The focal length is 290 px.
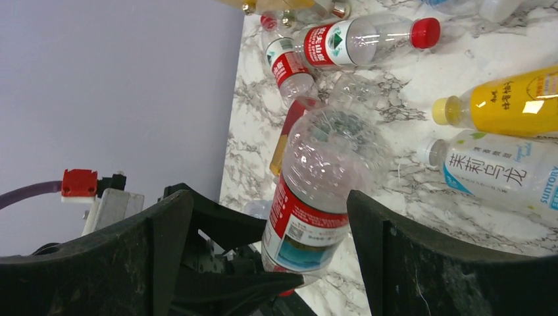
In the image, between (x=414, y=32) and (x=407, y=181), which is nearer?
(x=414, y=32)

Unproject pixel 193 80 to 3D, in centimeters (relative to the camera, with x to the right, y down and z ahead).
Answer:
(-23.6, -21.2, 76.1)

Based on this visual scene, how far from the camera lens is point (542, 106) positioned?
0.221 m

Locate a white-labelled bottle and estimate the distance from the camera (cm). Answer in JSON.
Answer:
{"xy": [503, 168], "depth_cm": 23.7}

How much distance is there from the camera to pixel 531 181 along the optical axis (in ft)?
0.728

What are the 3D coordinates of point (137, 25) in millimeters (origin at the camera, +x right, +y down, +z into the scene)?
(-333, -313, 657)

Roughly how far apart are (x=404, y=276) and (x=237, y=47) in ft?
2.664

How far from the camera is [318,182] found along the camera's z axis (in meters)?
0.167

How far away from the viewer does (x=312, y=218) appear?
0.181m

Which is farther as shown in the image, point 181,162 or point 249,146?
point 181,162

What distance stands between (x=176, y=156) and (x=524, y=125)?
29.51 inches

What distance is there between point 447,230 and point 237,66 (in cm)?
67.3

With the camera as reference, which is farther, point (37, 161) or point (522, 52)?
point (37, 161)

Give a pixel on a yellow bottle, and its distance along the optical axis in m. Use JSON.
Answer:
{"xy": [520, 105], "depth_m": 0.234}

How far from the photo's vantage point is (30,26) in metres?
0.561

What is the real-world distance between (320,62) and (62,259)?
1.407ft

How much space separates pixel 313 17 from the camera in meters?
0.446

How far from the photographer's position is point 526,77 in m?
0.235

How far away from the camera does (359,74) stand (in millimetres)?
437
